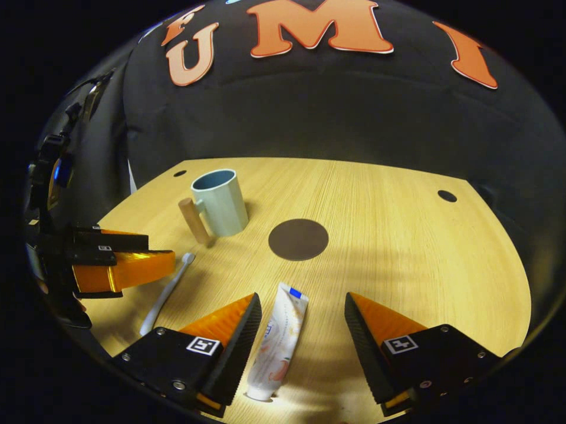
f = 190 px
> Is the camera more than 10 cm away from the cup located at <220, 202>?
Yes.
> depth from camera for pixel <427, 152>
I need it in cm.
35.6 cm.
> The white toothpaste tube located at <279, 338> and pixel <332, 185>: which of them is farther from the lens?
Pixel <332, 185>.
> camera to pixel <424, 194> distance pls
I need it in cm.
31.4 cm.
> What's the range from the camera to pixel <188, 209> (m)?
0.223 m.
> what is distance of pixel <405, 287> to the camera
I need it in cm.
17.3 cm.
